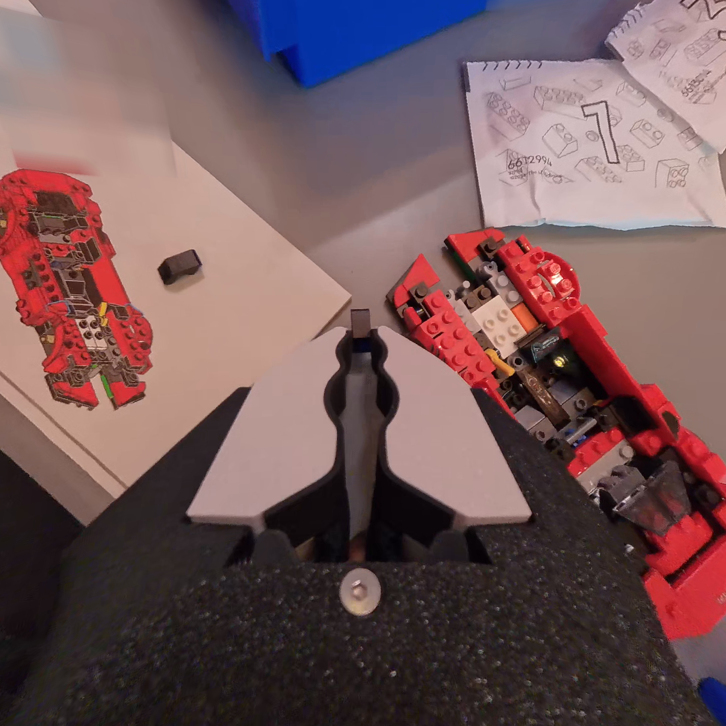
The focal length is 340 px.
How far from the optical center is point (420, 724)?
4.0 centimetres

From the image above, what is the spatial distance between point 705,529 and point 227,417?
0.571 ft

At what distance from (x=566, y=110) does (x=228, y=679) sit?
0.248m

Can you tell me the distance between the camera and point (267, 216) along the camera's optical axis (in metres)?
0.160

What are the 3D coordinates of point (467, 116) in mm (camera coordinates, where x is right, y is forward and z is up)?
(55, 176, 129)

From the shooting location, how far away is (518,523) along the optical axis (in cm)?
6.3

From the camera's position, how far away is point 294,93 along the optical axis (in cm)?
16.9

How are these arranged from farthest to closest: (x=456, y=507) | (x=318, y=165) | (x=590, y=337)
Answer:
1. (x=318, y=165)
2. (x=590, y=337)
3. (x=456, y=507)

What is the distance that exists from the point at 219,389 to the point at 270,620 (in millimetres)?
115

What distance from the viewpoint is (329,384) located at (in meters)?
0.096

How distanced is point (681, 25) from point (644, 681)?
0.305 m

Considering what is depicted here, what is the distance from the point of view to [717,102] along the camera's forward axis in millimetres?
178

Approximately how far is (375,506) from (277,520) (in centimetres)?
9.0

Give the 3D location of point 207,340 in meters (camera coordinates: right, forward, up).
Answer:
(-0.068, 0.151, 0.010)

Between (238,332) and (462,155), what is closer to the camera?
(238,332)

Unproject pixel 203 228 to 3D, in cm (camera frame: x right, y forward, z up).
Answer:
(-7.3, 15.6, 6.2)

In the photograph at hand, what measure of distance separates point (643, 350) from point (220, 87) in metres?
0.244

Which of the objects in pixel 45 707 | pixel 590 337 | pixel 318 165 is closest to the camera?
pixel 45 707

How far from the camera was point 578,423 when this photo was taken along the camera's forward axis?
15.1cm

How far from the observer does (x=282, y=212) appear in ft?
0.529

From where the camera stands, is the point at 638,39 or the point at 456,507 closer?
the point at 456,507

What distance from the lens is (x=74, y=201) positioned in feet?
0.502
